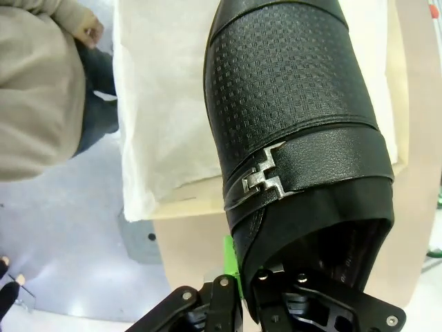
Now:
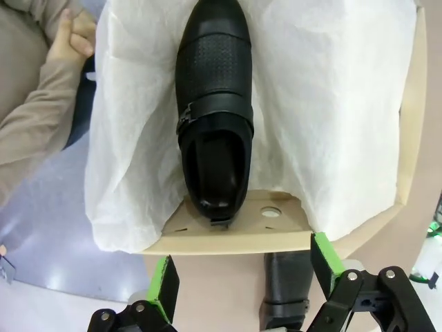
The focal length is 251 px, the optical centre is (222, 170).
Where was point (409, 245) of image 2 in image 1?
[421, 211]
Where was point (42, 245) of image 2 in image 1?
[60, 271]
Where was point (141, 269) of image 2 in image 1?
[161, 287]
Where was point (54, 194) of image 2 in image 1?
[68, 219]
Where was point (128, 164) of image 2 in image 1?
[137, 135]
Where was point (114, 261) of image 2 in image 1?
[134, 282]
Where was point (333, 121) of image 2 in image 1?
hidden
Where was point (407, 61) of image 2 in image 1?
[380, 28]
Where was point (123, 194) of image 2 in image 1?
[134, 162]
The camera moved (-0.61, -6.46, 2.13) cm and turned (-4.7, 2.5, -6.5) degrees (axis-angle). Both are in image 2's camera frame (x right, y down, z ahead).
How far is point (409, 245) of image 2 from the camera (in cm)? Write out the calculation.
Match in image 1: (421, 211)
Lens distortion: too large to triangulate
Estimated depth ~ 43.2 cm
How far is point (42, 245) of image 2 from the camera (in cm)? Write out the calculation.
Match in image 1: (60, 271)
Lens distortion: too large to triangulate
Estimated depth ~ 145.0 cm
